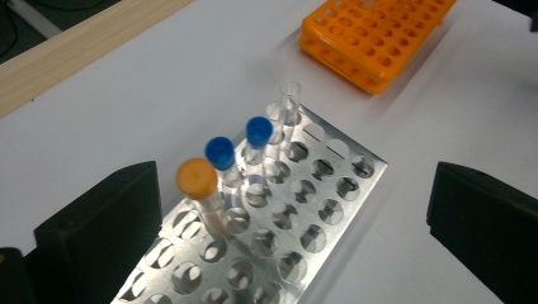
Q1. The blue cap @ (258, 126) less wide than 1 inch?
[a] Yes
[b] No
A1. a

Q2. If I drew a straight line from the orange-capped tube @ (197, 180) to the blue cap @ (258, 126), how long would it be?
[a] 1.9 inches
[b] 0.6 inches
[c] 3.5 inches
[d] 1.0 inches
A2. a

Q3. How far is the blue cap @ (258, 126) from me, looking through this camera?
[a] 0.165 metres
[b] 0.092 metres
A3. a

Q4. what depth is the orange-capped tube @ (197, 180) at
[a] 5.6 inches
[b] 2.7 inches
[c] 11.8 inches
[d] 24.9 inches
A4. a

